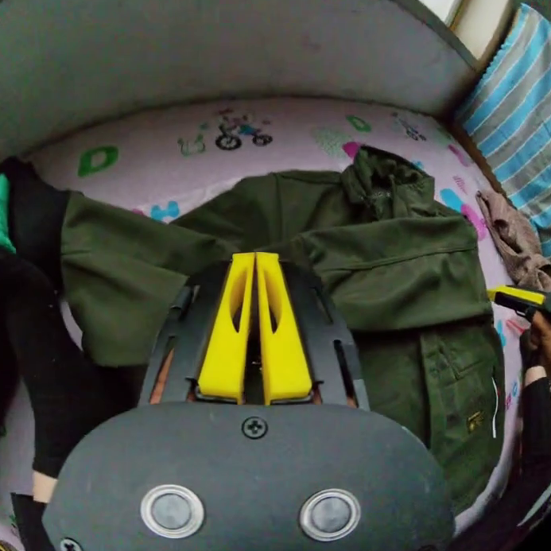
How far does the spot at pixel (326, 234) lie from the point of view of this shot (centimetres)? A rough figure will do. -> 33
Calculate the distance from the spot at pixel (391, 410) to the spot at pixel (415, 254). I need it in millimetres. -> 260
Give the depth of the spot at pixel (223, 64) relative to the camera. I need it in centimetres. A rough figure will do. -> 41
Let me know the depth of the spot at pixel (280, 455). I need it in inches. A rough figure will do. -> 2
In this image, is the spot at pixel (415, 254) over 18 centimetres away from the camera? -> yes
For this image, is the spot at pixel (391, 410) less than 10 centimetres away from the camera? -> no
